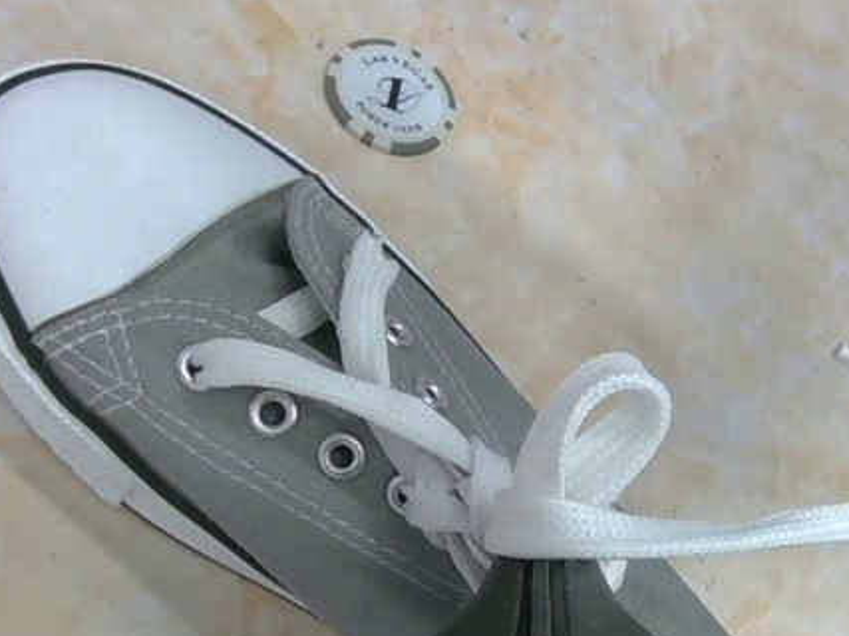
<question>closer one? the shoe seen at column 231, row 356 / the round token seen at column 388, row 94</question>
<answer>The shoe is nearer the lens.</answer>
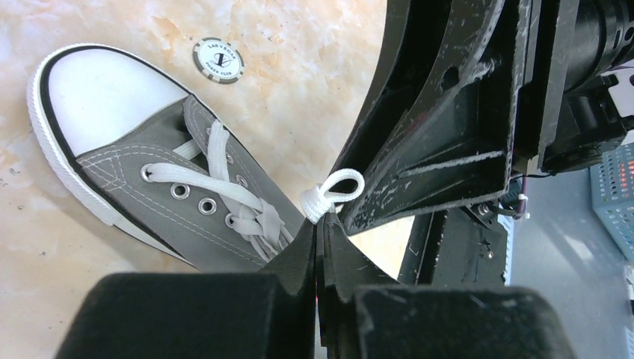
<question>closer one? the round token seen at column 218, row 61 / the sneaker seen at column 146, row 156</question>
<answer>The sneaker is nearer the lens.</answer>
